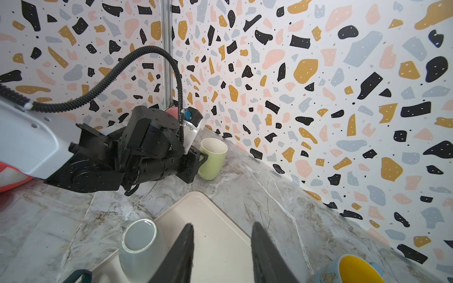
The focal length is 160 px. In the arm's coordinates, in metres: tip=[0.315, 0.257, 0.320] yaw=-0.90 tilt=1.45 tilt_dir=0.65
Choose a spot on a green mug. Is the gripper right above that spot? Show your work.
Green mug: pixel (217, 153)
Spot straight below the gripper: below the picture
Gap right in the picture ≈ 0.012 m
Gap up in the picture ≈ 0.298 m
Picture right, in the arm's axes = (cos(yaw), sin(yaw)) = (cos(-0.90), sin(-0.90)) = (0.622, -0.783)
Picture up, in the arm's axes = (-sin(yaw), cos(yaw)) = (0.783, 0.622)
Move = gap right · picture right + gap up · picture up = 0.012 · (0.622, -0.783) + 0.298 · (0.783, 0.622) = (0.241, 0.176) m
Target = tip + move = (0.315, 0.257) + (0.241, 0.176) = (0.556, 0.433) m
Length of the move = √(0.241² + 0.176²) = 0.298 m
Lined up (within 0.02 m)? 0.298 ≥ 0.02, so no
